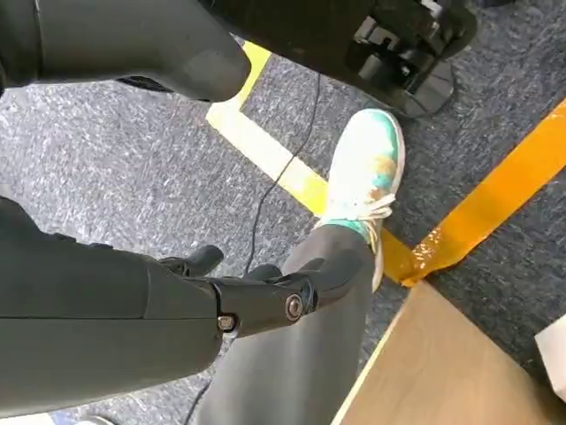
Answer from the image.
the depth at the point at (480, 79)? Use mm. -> 560 mm.
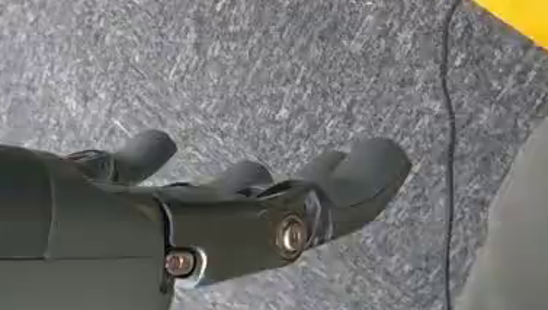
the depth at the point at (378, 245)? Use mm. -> 756 mm.
